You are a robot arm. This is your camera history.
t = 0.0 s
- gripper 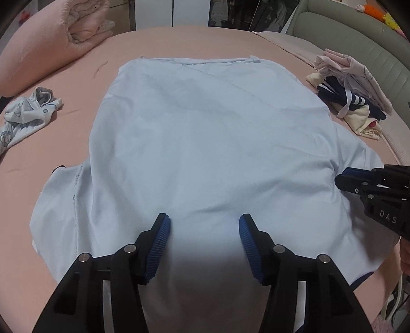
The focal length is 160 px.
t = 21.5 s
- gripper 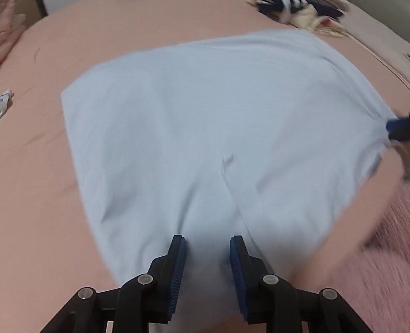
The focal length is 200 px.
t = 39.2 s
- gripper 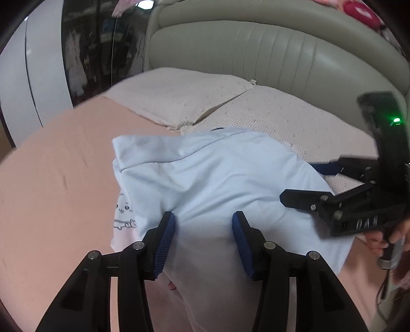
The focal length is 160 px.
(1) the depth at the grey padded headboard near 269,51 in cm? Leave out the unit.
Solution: 43.1
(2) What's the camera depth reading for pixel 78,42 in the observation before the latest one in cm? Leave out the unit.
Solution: 25.3
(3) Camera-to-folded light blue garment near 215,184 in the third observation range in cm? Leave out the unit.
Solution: 14.5
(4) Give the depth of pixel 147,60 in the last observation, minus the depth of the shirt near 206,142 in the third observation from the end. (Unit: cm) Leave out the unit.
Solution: 69.3
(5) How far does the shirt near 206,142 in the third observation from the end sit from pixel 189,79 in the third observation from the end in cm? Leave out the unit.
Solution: 13.6
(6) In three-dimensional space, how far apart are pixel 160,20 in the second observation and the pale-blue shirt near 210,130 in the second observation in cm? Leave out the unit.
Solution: 26.8
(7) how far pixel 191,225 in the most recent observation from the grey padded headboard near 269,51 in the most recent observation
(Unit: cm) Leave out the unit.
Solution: 65.7
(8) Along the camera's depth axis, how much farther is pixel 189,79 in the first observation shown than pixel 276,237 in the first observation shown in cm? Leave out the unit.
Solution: 11.3
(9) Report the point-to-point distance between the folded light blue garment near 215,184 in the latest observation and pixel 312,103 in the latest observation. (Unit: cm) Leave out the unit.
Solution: 55.8
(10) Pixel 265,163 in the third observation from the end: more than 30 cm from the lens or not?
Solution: No
